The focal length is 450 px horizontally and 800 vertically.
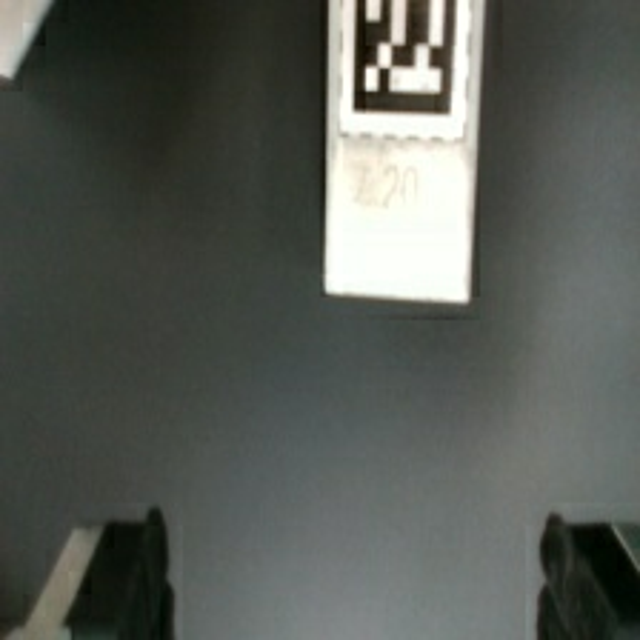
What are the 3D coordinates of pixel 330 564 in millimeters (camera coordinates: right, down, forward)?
(2, 41, 133)

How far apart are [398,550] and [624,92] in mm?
93

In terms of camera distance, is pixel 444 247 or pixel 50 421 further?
pixel 50 421

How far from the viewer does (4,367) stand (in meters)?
0.12

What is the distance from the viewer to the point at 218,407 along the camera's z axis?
128mm

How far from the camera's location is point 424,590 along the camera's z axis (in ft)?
0.44

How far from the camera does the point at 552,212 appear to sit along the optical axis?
12.2 centimetres

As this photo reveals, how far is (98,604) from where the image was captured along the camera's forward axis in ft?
0.22

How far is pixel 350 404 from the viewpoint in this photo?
128mm

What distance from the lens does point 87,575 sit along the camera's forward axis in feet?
0.23

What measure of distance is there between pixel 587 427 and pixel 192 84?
12.1 centimetres

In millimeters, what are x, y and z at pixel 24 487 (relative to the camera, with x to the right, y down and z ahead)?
(-86, 28, 129)

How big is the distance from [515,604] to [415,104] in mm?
93

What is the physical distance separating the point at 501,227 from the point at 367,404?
46 mm

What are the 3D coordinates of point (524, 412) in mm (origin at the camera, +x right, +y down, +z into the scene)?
(57, 16, 129)

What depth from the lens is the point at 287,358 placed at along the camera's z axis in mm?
126

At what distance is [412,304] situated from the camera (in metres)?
0.12

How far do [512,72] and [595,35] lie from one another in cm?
2.2

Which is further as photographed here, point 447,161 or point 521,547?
point 521,547

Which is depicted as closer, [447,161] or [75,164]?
[447,161]
